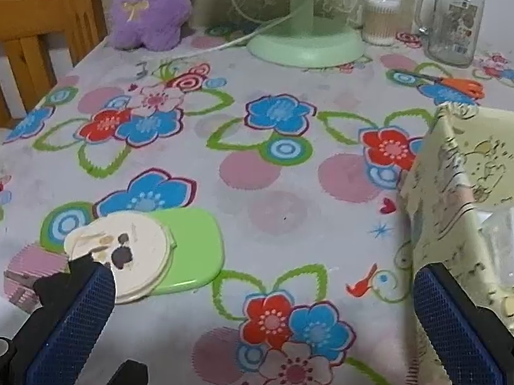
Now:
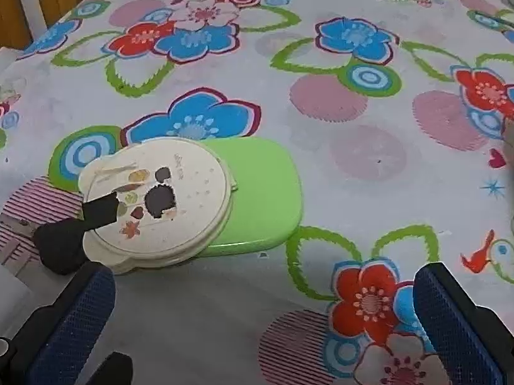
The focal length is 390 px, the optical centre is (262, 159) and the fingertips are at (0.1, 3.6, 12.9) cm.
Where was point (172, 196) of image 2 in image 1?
[130, 253]
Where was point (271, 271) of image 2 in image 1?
[201, 302]
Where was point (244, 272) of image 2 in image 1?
[182, 303]
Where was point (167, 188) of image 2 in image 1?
[126, 248]
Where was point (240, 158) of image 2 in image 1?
[179, 224]
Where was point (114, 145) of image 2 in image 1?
[88, 217]
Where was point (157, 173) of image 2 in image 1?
[119, 238]
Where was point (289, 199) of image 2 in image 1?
[213, 251]
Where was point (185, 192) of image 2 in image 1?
[138, 250]
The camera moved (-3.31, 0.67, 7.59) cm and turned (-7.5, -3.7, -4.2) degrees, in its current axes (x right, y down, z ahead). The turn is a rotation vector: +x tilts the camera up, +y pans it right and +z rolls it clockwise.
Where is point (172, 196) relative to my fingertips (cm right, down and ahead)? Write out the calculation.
Same point in image 1: (130, 253)
Lens distortion: too large to triangulate
Estimated depth ≈ 17.8 cm
Right of the camera = (x − centre x) × depth / focal length = (172 − 262) × 17.8 / 390 = -4.1 cm
Down from the camera = (y − centre y) × depth / focal length = (196 − 159) × 17.8 / 390 = 1.7 cm
Offset = (right, down, depth) − fingertips = (-4.1, 1.7, 17.8) − (0.1, 3.6, 12.9) = (-4.2, -1.9, 4.9) cm
Between the fingers? no
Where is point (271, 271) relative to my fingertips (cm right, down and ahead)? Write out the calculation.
Same point in image 1: (201, 302)
Lens distortion: too large to triangulate
Estimated depth ≈ 17.0 cm
Right of the camera = (x − centre x) × depth / focal length = (271 − 262) × 17.0 / 390 = 0.4 cm
Down from the camera = (y − centre y) × depth / focal length = (271 − 159) × 17.0 / 390 = 4.9 cm
Offset = (right, down, depth) − fingertips = (0.4, 4.9, 17.0) − (0.1, 3.6, 12.9) = (0.3, 1.3, 4.1) cm
Between the fingers? no
